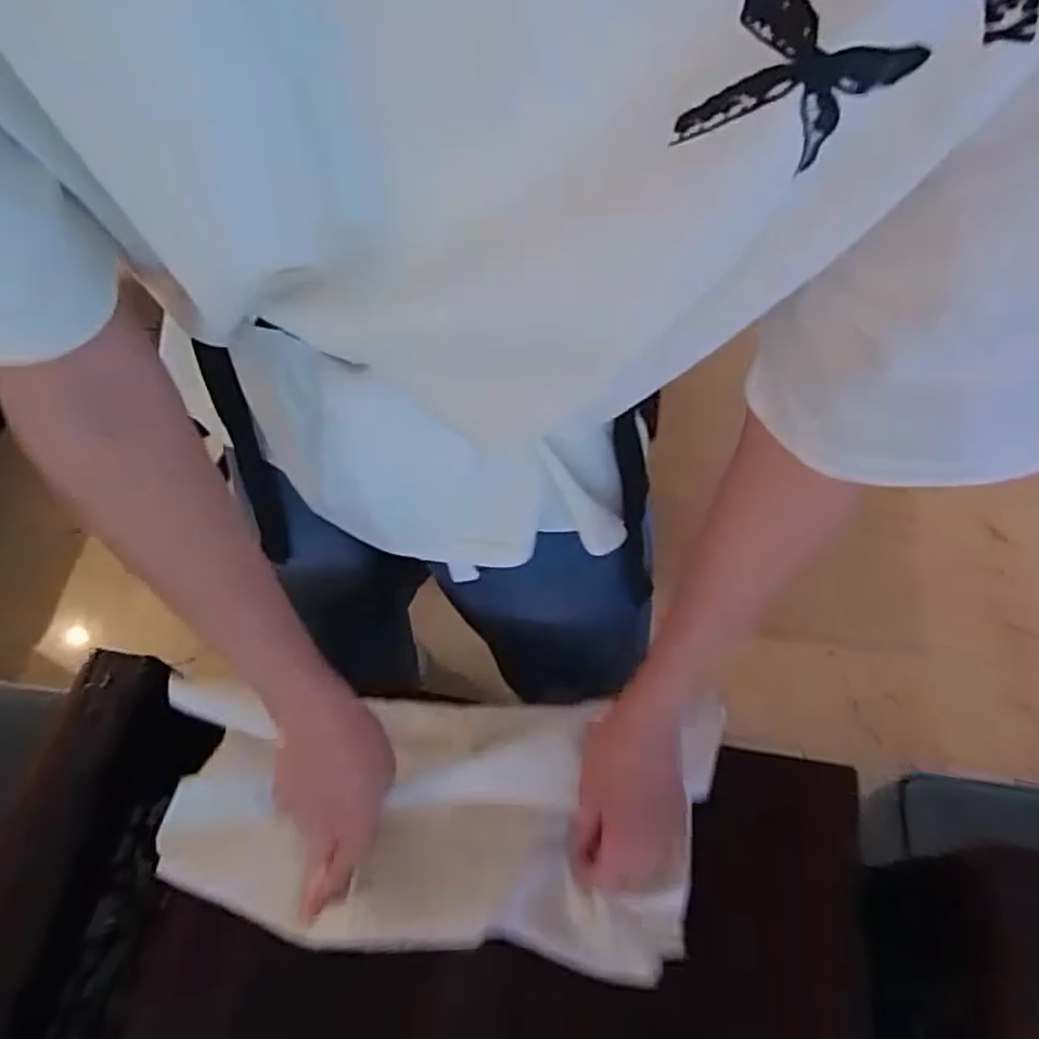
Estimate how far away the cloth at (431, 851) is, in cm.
49.7
